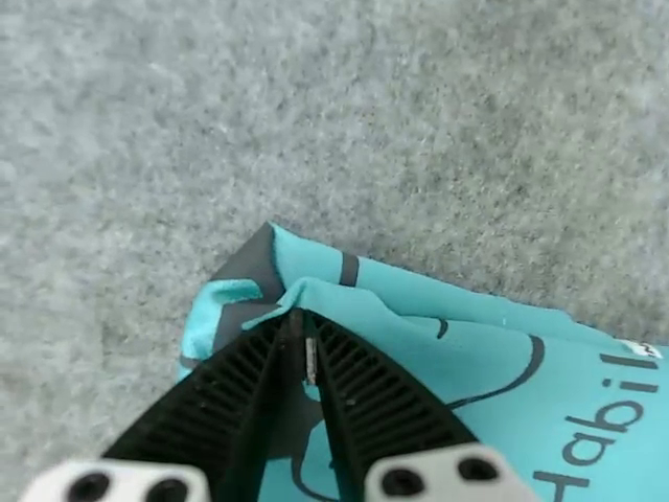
Would you say the spot at (108, 468) or the spot at (160, 310) is farther from the camera? Answer: The spot at (160, 310).
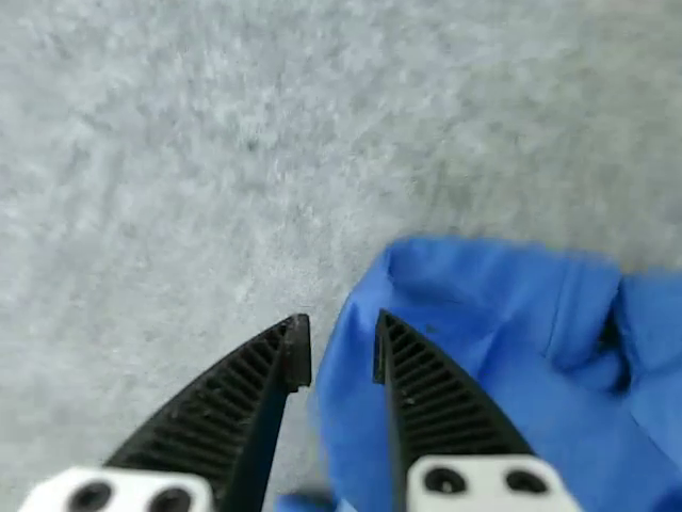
Would you say the spot at (413, 452) or the spot at (635, 129) is farther from the camera? Answer: The spot at (635, 129).
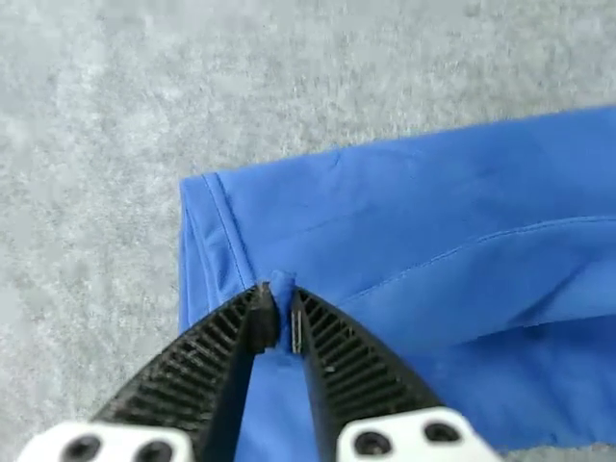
Would you say the spot at (174, 360) or the spot at (543, 130) is farther from the camera? Answer: The spot at (543, 130).
